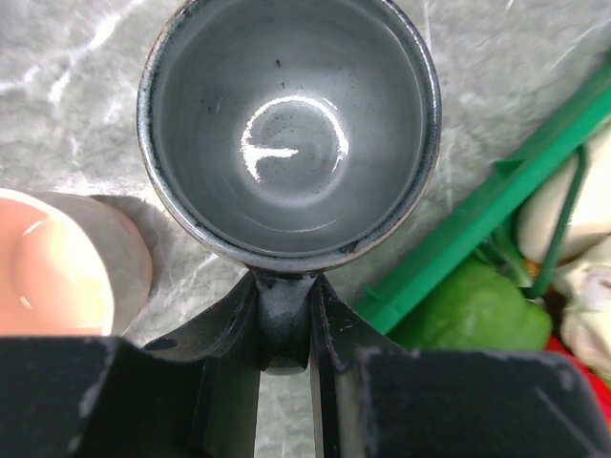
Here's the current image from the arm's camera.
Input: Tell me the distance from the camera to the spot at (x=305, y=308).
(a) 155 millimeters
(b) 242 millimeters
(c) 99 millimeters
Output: (c) 99 millimeters
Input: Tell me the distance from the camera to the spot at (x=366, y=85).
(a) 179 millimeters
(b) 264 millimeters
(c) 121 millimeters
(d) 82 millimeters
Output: (c) 121 millimeters
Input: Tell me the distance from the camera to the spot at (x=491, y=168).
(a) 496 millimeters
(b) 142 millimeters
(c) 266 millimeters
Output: (c) 266 millimeters
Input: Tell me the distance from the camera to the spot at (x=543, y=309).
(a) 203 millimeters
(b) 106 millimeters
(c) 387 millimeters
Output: (a) 203 millimeters
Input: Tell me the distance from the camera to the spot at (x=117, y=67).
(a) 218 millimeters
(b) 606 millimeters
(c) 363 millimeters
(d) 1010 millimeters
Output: (a) 218 millimeters
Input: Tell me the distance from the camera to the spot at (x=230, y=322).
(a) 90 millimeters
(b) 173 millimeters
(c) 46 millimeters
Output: (a) 90 millimeters
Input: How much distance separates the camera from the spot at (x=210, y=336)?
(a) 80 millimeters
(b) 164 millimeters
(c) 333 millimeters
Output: (a) 80 millimeters
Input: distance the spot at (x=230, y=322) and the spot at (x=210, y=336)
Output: 9 millimeters
